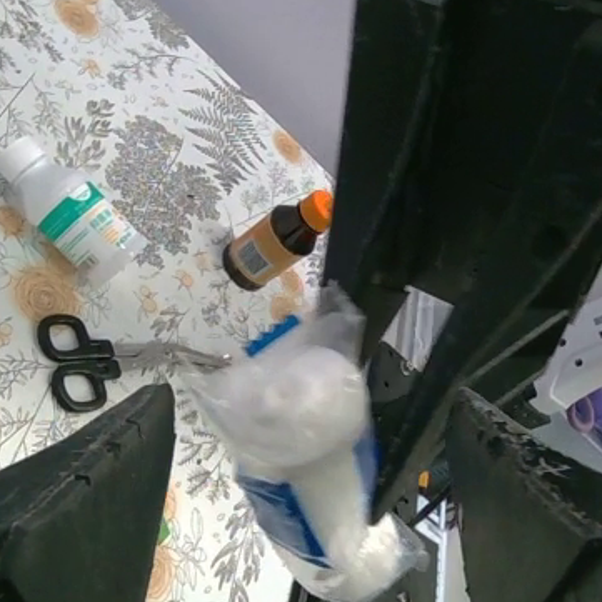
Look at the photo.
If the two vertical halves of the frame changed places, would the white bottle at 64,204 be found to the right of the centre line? Yes
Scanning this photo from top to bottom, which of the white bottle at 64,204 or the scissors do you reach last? The scissors
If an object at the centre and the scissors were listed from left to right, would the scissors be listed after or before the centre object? Before
